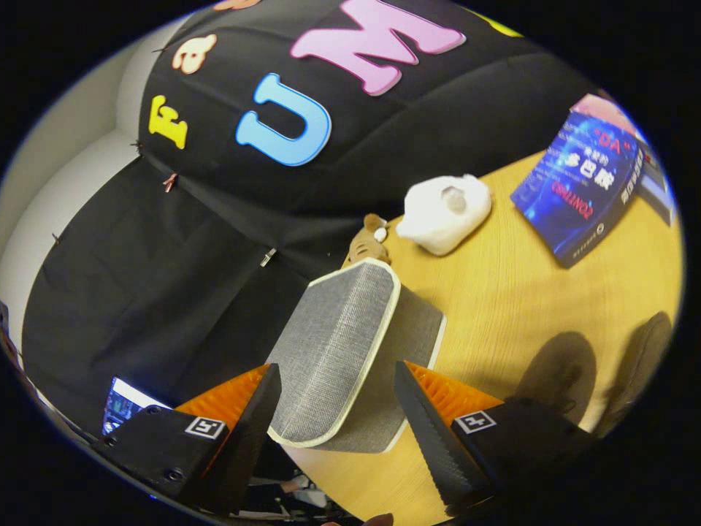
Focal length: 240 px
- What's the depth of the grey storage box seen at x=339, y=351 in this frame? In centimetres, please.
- About 24.5 cm from the camera.
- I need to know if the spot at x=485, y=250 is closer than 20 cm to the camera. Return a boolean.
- False
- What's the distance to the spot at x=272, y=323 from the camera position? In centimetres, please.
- 103.7 cm.
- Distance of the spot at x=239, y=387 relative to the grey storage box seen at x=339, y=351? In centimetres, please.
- Roughly 15.8 cm in a straight line.
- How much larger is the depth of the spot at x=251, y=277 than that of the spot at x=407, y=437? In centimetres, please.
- Around 82.6 cm deeper.
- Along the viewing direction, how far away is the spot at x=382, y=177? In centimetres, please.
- 68.6 cm from the camera.
